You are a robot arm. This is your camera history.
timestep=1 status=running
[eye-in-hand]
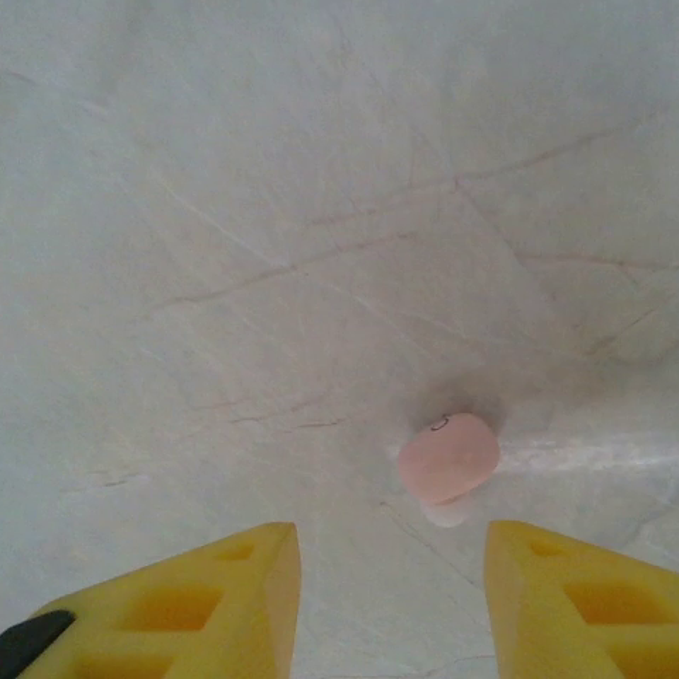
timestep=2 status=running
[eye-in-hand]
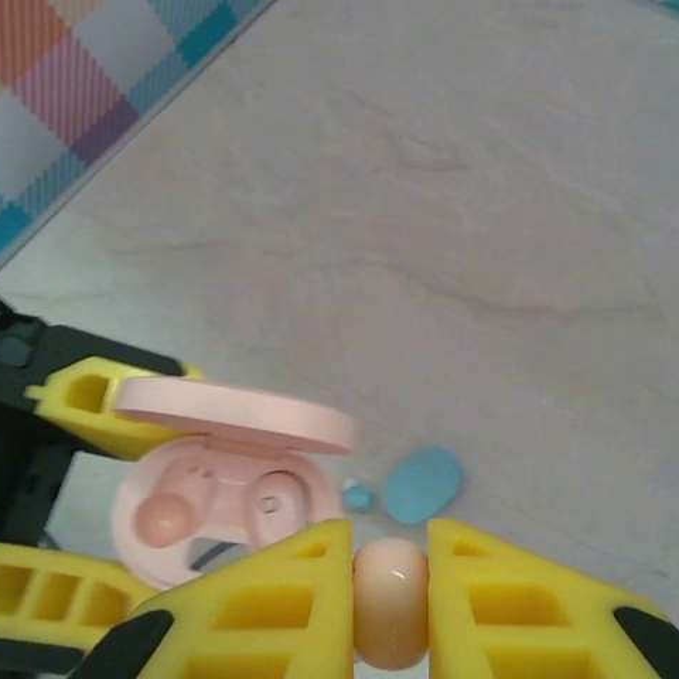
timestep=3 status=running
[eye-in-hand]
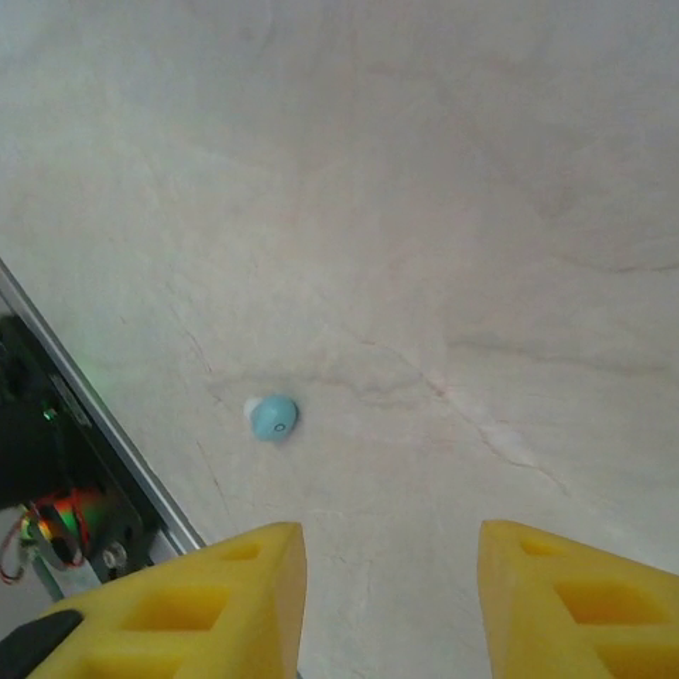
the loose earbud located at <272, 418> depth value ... 223 millimetres.
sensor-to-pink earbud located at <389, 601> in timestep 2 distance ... 80 millimetres.
